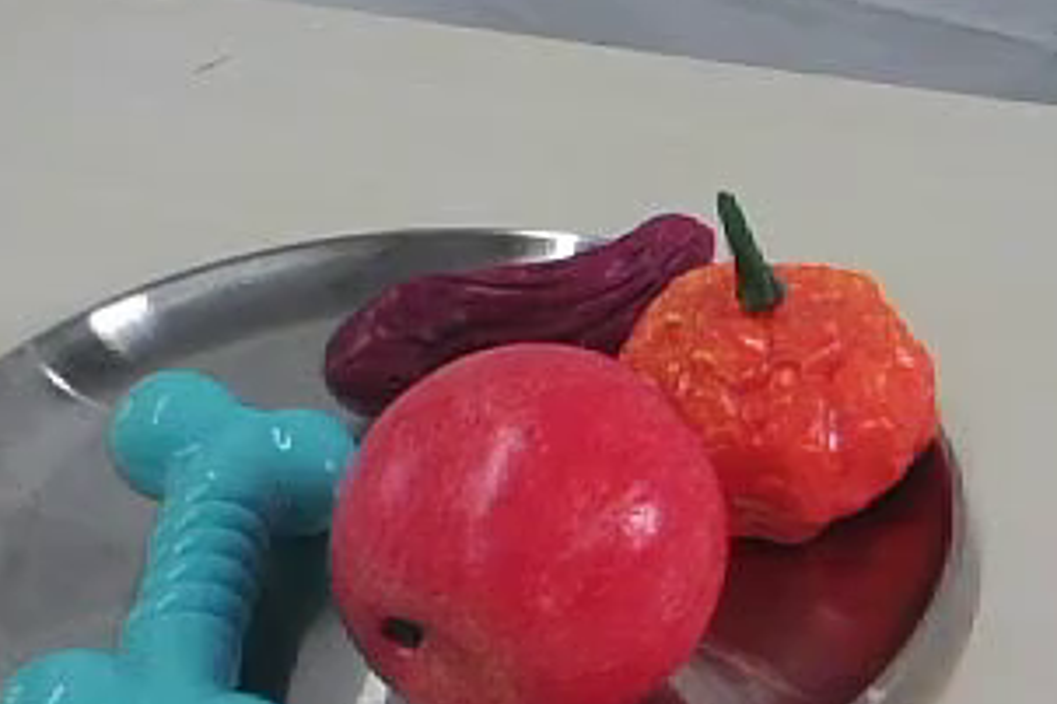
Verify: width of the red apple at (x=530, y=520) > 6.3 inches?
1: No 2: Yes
1: No
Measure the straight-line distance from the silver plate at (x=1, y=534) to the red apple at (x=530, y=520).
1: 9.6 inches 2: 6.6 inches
2: 6.6 inches
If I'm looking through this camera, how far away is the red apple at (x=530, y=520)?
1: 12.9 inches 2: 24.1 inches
1: 12.9 inches
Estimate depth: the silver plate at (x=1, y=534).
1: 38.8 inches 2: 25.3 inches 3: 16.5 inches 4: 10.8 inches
3: 16.5 inches
